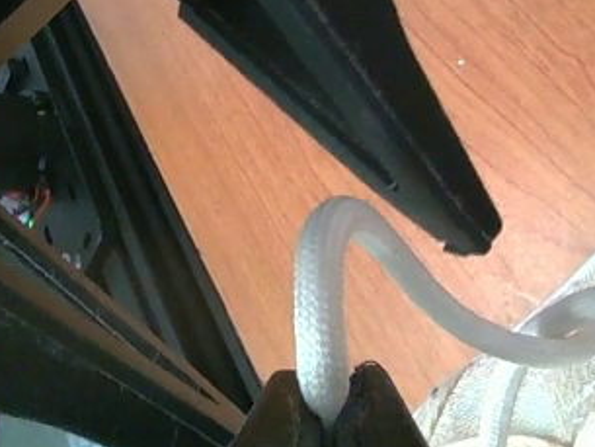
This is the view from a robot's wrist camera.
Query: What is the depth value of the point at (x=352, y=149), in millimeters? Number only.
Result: 114
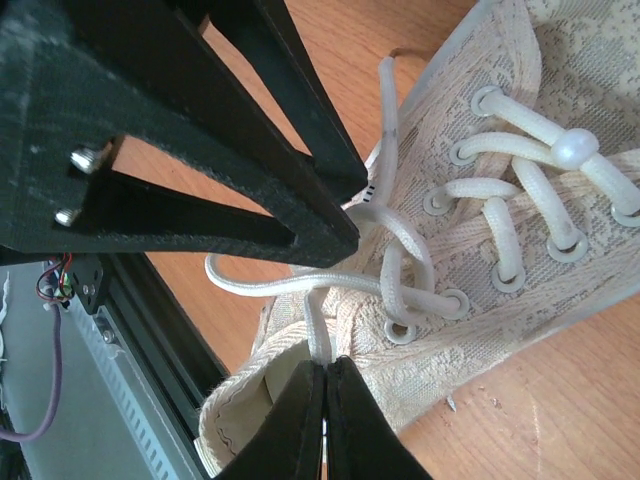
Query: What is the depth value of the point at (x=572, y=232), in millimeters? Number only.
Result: 94
